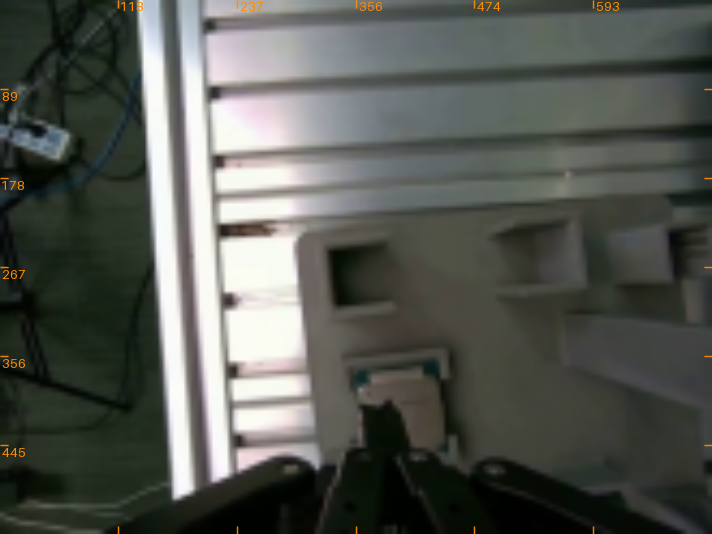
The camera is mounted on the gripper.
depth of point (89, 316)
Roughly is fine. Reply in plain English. Relative to the camera, point (89, 316) sits at a depth of 1.07 m.
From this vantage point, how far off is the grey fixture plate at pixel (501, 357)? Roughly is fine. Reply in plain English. The image puts the grey fixture plate at pixel (501, 357) at a depth of 0.25 m.
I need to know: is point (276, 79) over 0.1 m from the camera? Yes.
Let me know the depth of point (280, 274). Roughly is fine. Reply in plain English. In this image, the depth of point (280, 274) is roughly 0.25 m.
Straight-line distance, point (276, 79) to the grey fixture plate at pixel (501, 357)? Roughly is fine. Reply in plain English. The real-world distance between point (276, 79) and the grey fixture plate at pixel (501, 357) is approximately 0.20 m.
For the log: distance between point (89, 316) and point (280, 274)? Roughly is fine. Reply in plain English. From point (89, 316) to point (280, 274) it is 1.03 m.
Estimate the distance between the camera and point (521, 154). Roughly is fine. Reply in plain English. The camera sees point (521, 154) at a depth of 0.26 m.
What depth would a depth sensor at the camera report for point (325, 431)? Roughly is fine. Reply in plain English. Measured from the camera, point (325, 431) is 0.24 m away.
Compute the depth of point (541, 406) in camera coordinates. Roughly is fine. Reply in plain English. The camera is separated from point (541, 406) by 0.25 m.
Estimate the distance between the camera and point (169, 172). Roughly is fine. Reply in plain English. Along the camera's viewing axis, point (169, 172) is 0.25 m out.
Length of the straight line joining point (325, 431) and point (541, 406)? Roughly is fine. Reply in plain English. The distance from point (325, 431) to point (541, 406) is 0.12 m.
